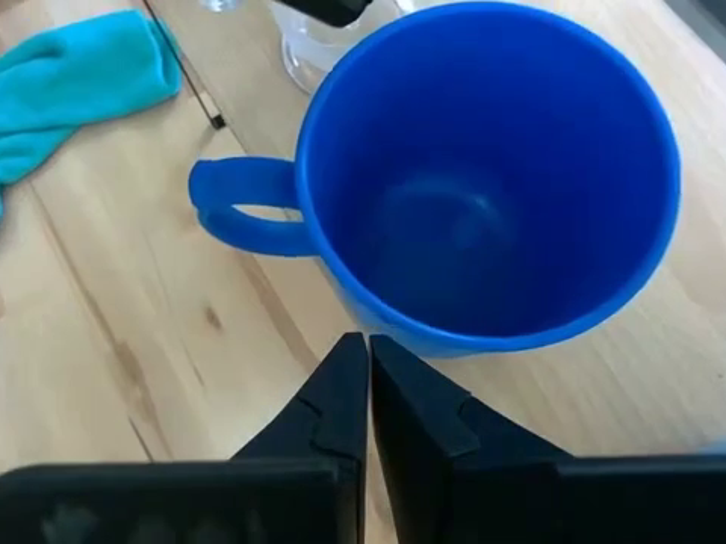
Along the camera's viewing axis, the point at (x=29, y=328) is 0.34 m out.
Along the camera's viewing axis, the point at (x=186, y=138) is 0.38 m out.
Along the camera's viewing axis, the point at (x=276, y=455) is 0.06 m out.
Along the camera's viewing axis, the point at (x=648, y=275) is 0.11 m out.
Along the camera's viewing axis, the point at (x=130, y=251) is 0.35 m out.
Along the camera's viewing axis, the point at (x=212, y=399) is 0.33 m out.
